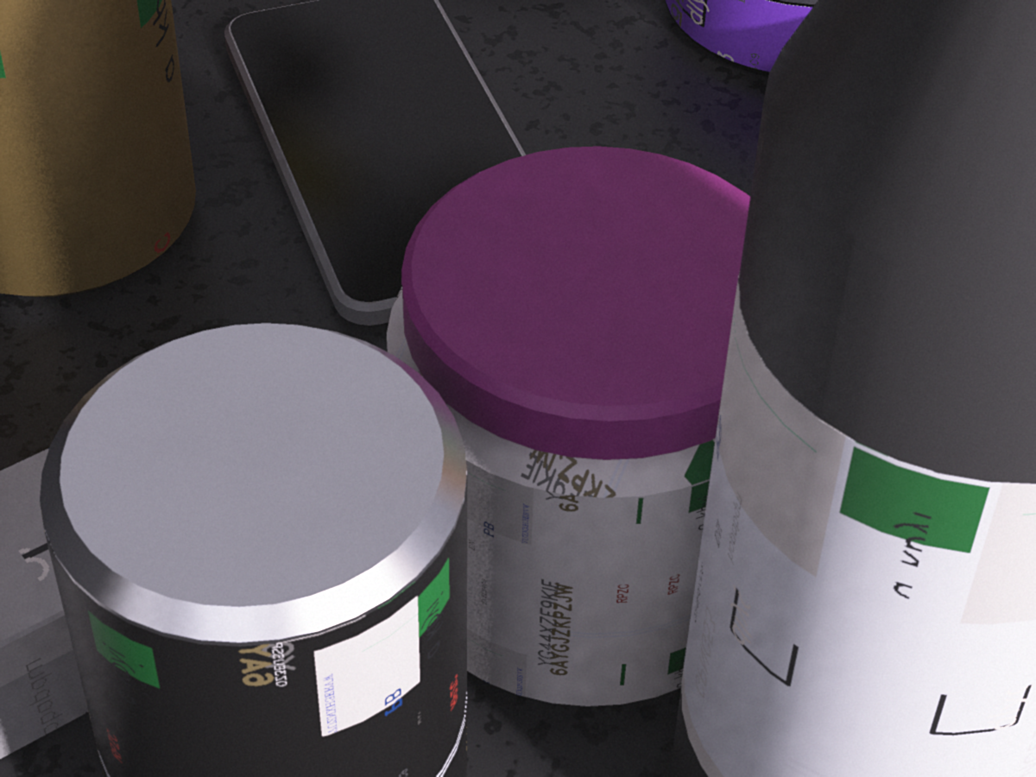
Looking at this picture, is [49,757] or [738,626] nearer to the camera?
[738,626]

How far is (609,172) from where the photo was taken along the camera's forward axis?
1.341 ft

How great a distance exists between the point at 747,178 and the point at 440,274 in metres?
0.196

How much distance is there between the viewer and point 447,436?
337 millimetres

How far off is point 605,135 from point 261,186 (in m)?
0.104

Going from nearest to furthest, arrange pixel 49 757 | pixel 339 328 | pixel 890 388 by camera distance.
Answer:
pixel 890 388 < pixel 49 757 < pixel 339 328

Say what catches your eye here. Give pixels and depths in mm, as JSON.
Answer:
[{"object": "can", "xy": [265, 559], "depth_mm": 315}]

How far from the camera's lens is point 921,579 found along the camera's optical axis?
0.967 ft

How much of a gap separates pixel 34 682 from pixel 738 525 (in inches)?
6.64

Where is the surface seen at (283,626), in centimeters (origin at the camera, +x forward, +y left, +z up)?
(30.9, 3.8, -3.8)

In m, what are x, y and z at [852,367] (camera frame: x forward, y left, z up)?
(0.273, -0.048, 0.003)

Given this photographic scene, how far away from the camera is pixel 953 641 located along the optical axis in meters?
0.304

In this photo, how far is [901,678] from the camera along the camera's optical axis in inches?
12.31

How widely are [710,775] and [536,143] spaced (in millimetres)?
250

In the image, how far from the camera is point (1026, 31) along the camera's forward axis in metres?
0.239

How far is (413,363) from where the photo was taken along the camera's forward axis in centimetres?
39.0

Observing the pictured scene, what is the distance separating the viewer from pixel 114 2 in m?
0.460
